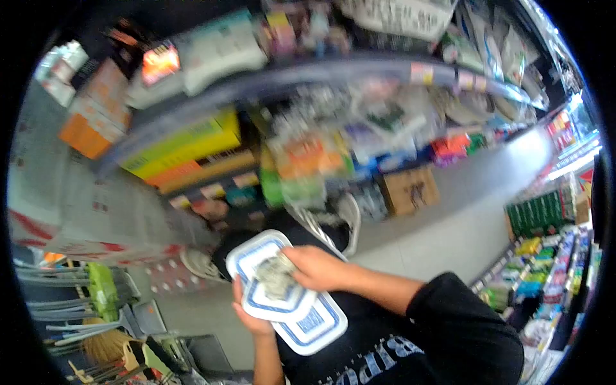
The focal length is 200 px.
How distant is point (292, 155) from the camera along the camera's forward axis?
1.547 ft

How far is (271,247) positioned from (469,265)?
5.979 ft

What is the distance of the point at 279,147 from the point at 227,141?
12.8 cm

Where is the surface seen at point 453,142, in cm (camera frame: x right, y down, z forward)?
(86.0, -32.9, 88.6)

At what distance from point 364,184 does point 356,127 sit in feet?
1.458

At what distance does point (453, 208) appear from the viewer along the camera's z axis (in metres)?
1.077

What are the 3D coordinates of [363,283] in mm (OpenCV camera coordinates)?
(103, 155, 325)

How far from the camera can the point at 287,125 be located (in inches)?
16.44

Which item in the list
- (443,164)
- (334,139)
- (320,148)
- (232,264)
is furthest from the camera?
(443,164)

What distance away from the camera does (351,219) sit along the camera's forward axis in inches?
32.35

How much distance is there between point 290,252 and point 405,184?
0.793m

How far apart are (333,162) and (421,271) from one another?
111.4 cm

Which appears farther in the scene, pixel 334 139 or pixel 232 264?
pixel 334 139

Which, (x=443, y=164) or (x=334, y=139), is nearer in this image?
(x=334, y=139)

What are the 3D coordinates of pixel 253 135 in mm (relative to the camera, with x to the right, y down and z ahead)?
(-144, -171, 497)

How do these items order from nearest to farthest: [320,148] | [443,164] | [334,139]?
1. [320,148]
2. [334,139]
3. [443,164]

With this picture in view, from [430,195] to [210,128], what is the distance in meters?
1.054

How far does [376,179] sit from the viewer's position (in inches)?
36.32

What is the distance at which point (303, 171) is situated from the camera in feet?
1.595

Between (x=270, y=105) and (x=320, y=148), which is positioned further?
(x=320, y=148)

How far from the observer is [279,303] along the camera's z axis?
14.73 inches

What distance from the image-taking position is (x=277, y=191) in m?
0.502

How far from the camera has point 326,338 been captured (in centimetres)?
38.0
